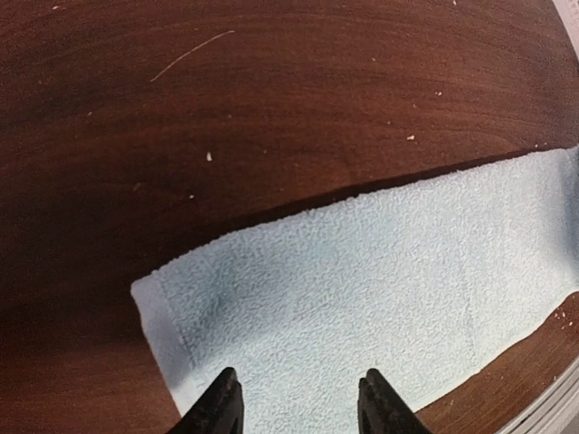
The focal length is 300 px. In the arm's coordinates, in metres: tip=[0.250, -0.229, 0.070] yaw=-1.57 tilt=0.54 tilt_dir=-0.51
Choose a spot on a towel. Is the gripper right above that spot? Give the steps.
Towel: at (414, 280)
Spot straight below the gripper: (269, 335)
Offset right in the image ≈ 0.088 m
Offset up in the image ≈ 0.024 m
Image right, in the arm's axes = (cos(yaw), sin(yaw)) = (cos(-1.57), sin(-1.57)) = (0.001, -1.000)
Image up, in the arm's axes = (-sin(yaw), cos(yaw)) = (1.000, 0.001)
Move = offset right × image right + offset up × image up = 0.088 × (0.001, -1.000) + 0.024 × (1.000, 0.001) = (0.024, -0.088) m
Goal = tip + move = (0.250, -0.229) + (0.024, -0.088) = (0.274, -0.317) m
Length of the move = √(0.024² + (-0.088)²) = 0.091 m
Lined up (within 0.02 m)? 0.091 ≥ 0.02, so no
